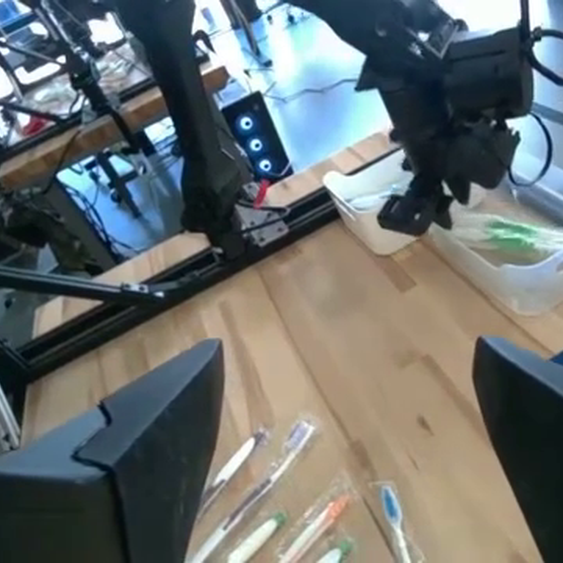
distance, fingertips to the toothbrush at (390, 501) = 38.2 centimeters.
